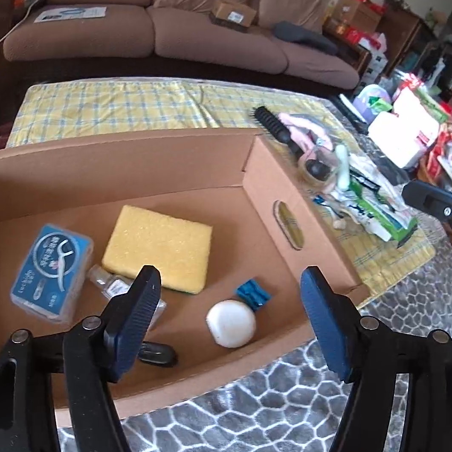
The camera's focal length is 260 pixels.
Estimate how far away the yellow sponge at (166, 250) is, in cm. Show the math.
Actual span ≈ 10.0 cm
Endpoints: (110, 237), (208, 261)
Span in the image = √((208 - 110)² + (261 - 237)²) = 101 px
Distance = focal length · actual span / span in the image = 260 · 10.0 / 101 = 25.7 cm
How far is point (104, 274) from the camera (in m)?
0.219
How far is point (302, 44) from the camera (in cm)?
122.9
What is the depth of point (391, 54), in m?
1.847
